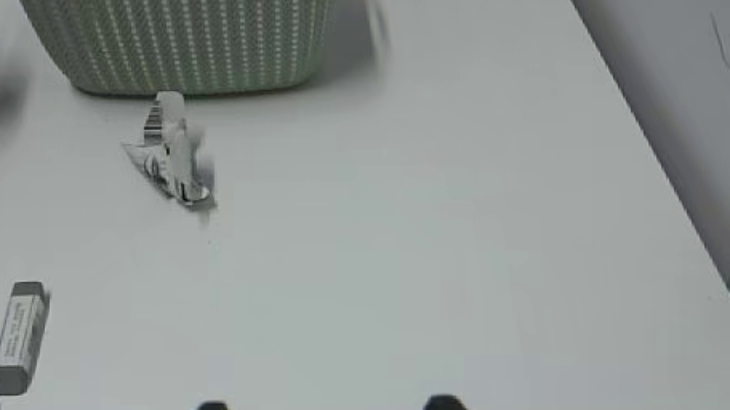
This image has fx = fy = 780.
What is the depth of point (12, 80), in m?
0.516
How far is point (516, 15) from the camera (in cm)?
56.0
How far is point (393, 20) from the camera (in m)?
0.559
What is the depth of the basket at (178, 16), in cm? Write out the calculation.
True size ~ 17.5 cm
Edges: (31, 20), (330, 20)
Size in pixels = 330 - 31 = 299 px
Depth = focal length * true size / size in pixels = 780 * 17.5 / 299 = 45.7 cm
